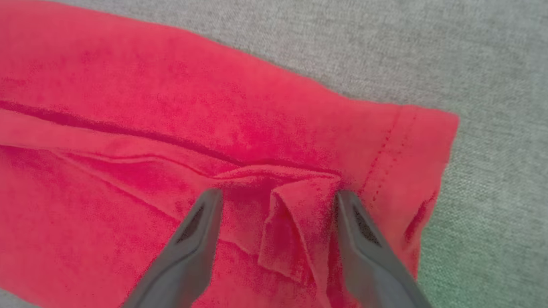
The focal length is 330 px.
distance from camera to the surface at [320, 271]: 4 in
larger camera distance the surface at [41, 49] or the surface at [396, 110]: The surface at [41, 49]
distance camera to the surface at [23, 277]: 6 in
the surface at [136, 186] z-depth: 5 in
